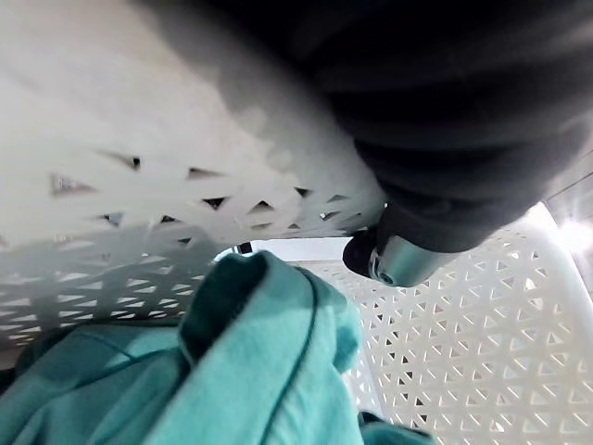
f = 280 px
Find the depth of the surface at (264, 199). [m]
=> That's 0.073 meters.
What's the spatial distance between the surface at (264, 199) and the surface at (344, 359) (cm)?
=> Roughly 7.9 centimeters in a straight line.
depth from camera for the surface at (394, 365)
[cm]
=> Close to 22.5 centimeters.
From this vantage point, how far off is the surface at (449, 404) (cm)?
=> Roughly 19.1 centimeters.
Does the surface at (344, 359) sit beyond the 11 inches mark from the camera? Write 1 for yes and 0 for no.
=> 0
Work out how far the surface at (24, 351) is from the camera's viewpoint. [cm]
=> Close to 12.4 centimeters.
